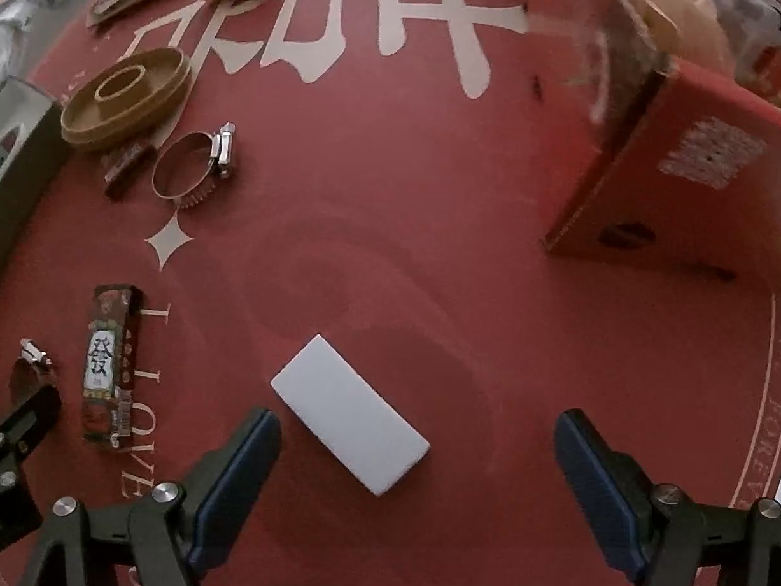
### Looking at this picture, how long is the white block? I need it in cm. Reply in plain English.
The estimate for the length of the white block is 5.0 cm.

